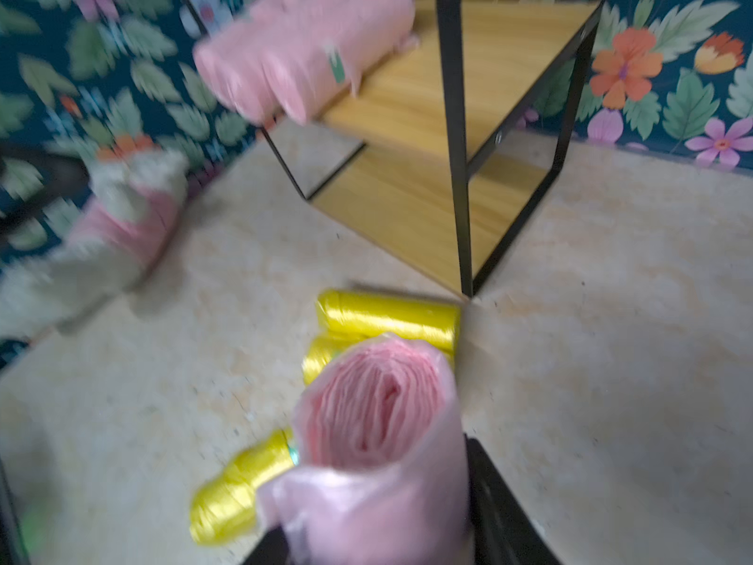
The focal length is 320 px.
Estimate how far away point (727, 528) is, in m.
0.21
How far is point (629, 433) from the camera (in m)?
0.25
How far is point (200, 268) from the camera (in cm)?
47.3
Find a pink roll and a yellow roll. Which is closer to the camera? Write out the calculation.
Pink roll: at (319, 60), depth ≈ 24.3 cm
Yellow roll: at (366, 314), depth ≈ 30.9 cm
Compare the depths: 24.3 < 30.9
Answer: pink roll
